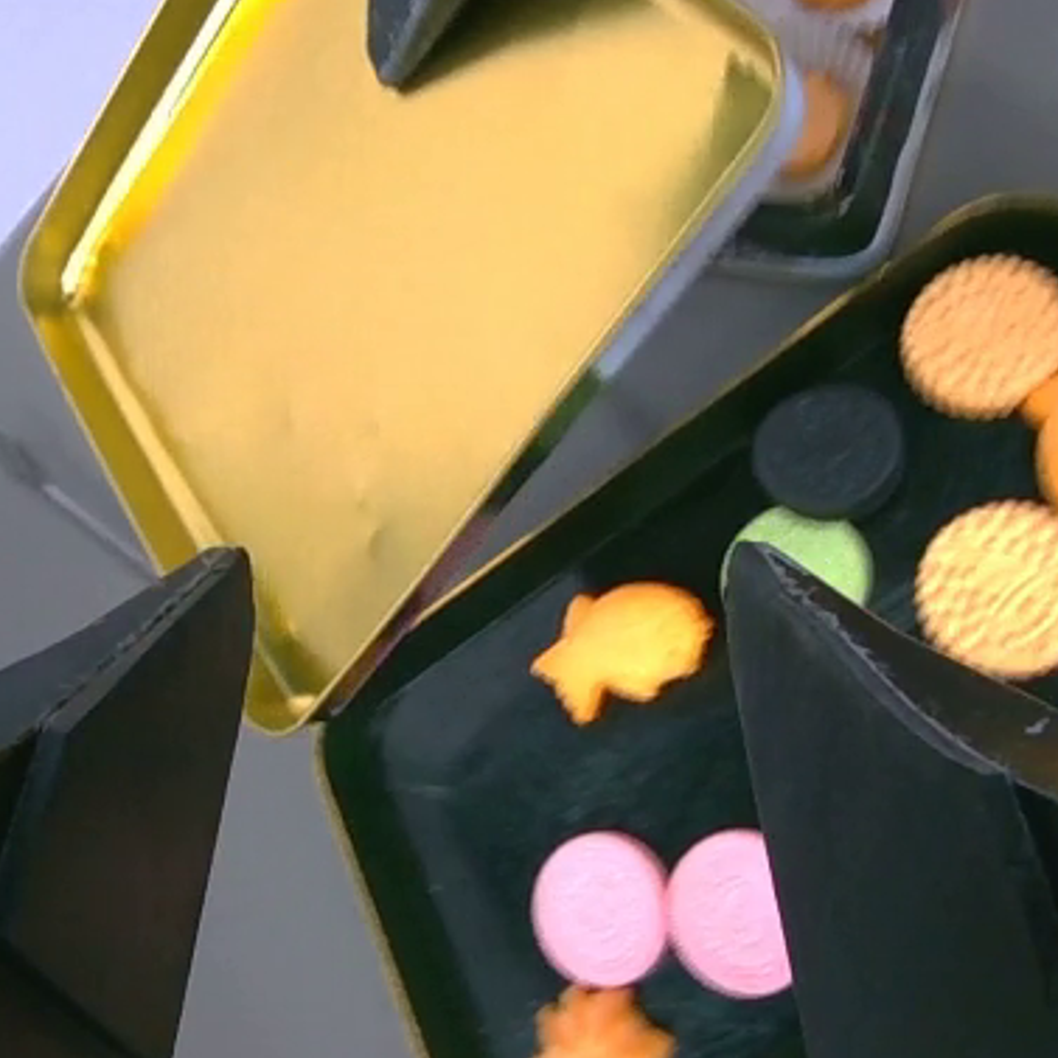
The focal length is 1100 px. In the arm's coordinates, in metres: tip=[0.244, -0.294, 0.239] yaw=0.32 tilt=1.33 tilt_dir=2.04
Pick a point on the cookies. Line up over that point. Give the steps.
Cookies: pixel (1008, 587)
Going straight down, the gripper lands at: (885, 759)
Offset right in the picture ≈ 0.044 m
Offset up in the picture ≈ 0.042 m
Picture right, in the arm's axes = (cos(yaw), sin(yaw)) = (cos(0.32), sin(0.32)) = (0.949, 0.315)
Picture up, in the arm's axes = (-sin(yaw), cos(yaw)) = (-0.315, 0.949)
Move = offset right · picture right + offset up · picture up = 0.044 · (0.949, 0.315) + 0.042 · (-0.315, 0.949) = (0.029, 0.054) m
New position = tip + move = (0.244, -0.294) + (0.029, 0.054) = (0.273, -0.240) m
Distance to move = √(0.029² + 0.054²) = 0.061 m
Lined up before the move (within 0.02 m)? 0.061 ≥ 0.02, so no
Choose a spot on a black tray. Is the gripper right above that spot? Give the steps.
Black tray: pixel (411, 795)
Going straight down, the gripper lands at: (885, 759)
Offset right in the picture ≈ -0.168 m
Offset up in the picture ≈ -0.001 m
Picture right, in the arm's axes = (cos(yaw), sin(yaw)) = (cos(0.32), sin(0.32)) = (0.949, 0.315)
Picture up, in the arm's axes = (-sin(yaw), cos(yaw)) = (-0.315, 0.949)
Move = offset right · picture right + offset up · picture up = -0.168 · (0.949, 0.315) + (-0.001) · (-0.315, 0.949) = (-0.159, -0.054) m
New position = tip + move = (0.244, -0.294) + (-0.159, -0.054) = (0.085, -0.348) m
Distance to move = √((-0.159)² + (-0.054)²) = 0.168 m
Lined up (within 0.02 m)? 0.168 ≥ 0.02, so no
